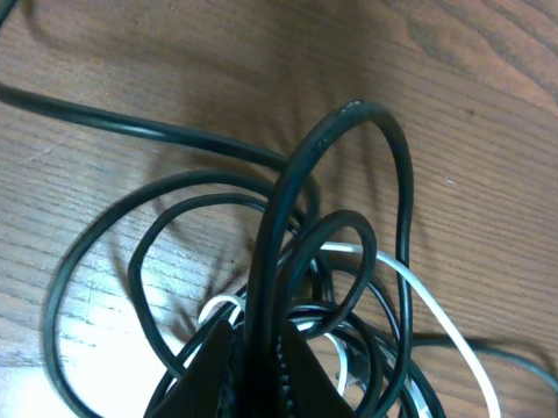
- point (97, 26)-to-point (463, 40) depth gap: 0.039 m.
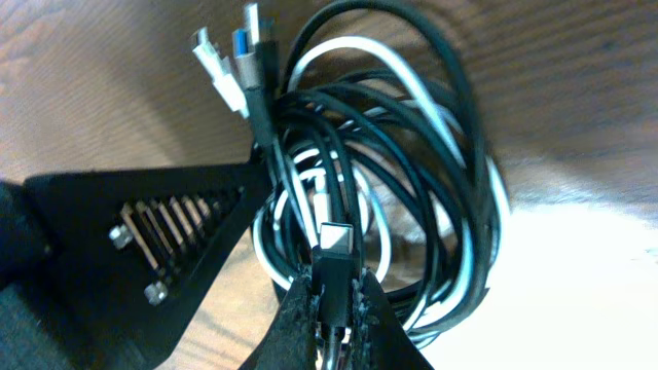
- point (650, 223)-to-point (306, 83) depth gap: 0.048 m.
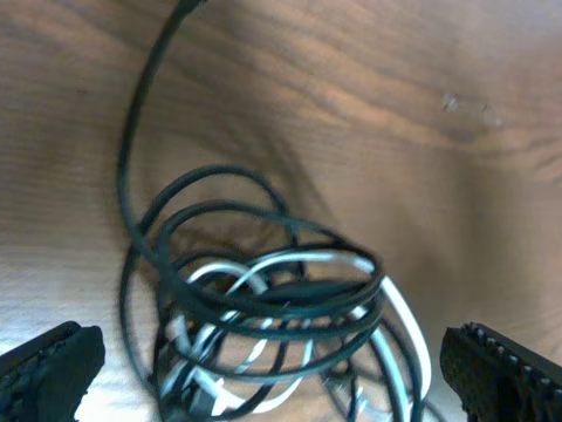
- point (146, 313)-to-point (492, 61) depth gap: 0.170 m.
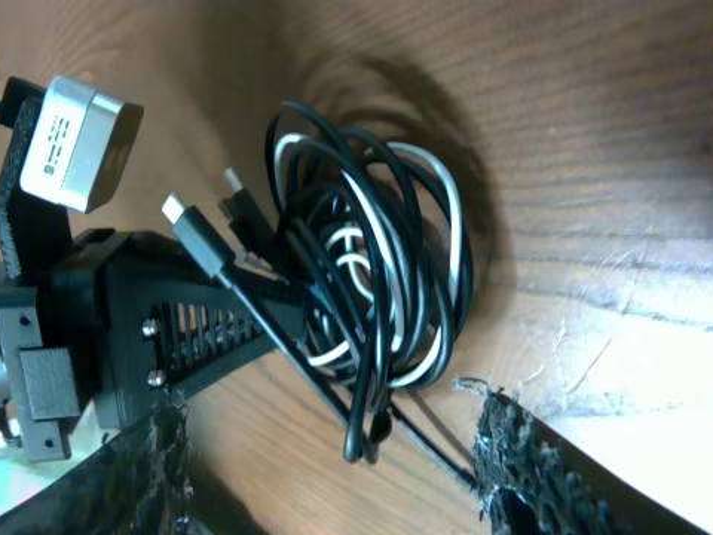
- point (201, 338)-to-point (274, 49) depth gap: 0.033 m.
